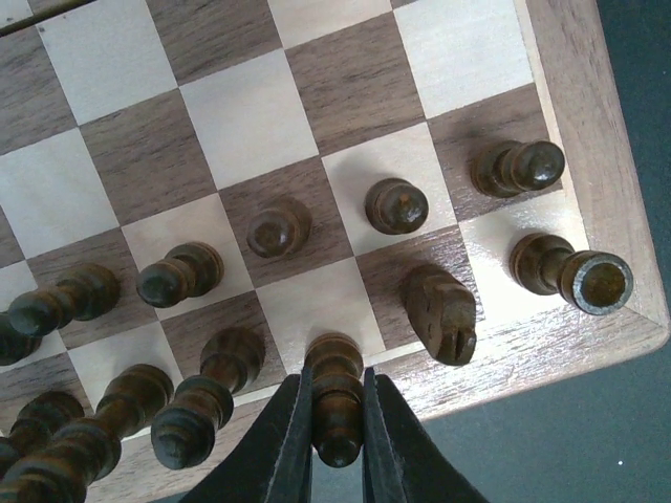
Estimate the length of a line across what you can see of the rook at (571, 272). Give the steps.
Physical size ≈ 3.2 cm
Opposite edges: (513, 250), (630, 295)
Apparent size = sqrt((630 - 513)^2 + (295 - 250)^2) = 125 px
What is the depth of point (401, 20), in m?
0.108
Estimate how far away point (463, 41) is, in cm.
10.9
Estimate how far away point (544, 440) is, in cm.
15.1
